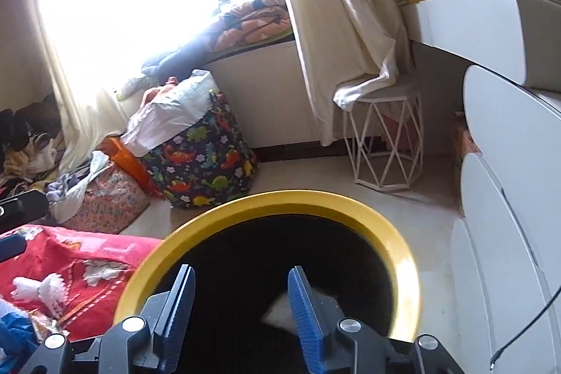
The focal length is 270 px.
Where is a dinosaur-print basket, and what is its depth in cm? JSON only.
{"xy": [207, 163], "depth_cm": 117.5}
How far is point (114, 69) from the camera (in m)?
1.622
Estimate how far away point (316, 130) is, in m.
1.325
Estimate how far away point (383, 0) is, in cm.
67.7
